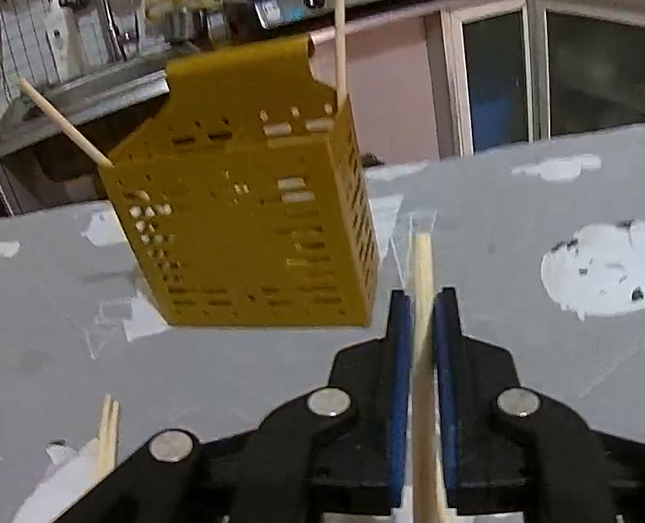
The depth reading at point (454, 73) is 131.3 centimetres.
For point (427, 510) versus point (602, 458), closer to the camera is point (602, 458).
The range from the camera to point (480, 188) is 40.9 centimetres.
